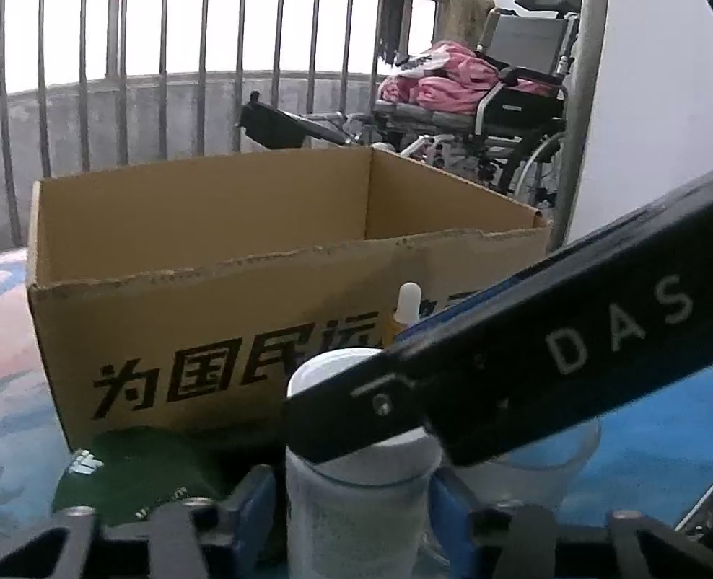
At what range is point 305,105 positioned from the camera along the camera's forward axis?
2175mm

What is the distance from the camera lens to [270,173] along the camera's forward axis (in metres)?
0.480

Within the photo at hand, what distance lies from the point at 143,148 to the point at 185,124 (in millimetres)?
188

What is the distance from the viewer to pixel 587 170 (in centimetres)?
143.1

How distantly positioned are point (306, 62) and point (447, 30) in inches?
27.00

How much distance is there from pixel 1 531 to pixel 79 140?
1920 millimetres

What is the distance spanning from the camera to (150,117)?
1.893 m

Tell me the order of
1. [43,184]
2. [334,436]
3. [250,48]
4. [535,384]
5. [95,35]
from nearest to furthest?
[535,384], [334,436], [43,184], [95,35], [250,48]

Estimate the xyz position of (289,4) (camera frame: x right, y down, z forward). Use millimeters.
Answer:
(-260, -1153, 1944)

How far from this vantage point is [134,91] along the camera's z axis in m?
1.820

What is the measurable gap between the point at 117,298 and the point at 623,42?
148.1cm

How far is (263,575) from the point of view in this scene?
0.216 m

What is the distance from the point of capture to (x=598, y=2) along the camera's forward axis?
1287mm

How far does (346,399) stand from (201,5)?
2.102 meters

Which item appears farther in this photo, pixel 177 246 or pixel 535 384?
pixel 177 246

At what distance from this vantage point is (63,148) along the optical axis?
176.4 centimetres

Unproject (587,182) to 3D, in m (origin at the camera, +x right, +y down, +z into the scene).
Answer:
(0.662, -0.323, 1.439)

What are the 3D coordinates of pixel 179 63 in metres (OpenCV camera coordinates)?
(-0.663, -0.879, 1.857)

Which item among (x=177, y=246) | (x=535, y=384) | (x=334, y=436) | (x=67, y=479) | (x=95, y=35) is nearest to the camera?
(x=535, y=384)

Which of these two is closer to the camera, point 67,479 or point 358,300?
point 67,479

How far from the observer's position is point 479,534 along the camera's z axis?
94 mm

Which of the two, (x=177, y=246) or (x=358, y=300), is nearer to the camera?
(x=358, y=300)

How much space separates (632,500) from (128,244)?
424 mm
